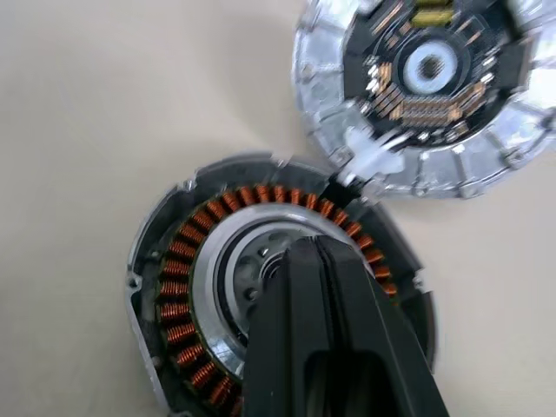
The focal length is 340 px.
For the log: distance between point [366, 274] and point [460, 32], in mm?
Answer:
My estimate is 93 mm.
Give me the range from the camera to point [366, 274]. [mm]
Answer:
It's 72 mm away.
I want the one farther from the camera, point [179, 285] or point [253, 180].
Answer:
Point [253, 180] is more distant.
For this image, determine the depth of point [460, 32]. [mm]
Answer:
About 112 mm.
Point [28, 292] closer than point [162, 15]? True or false?
Answer:
True
What's the range from the camera to point [172, 142], in mm?
Answer:
142 mm.
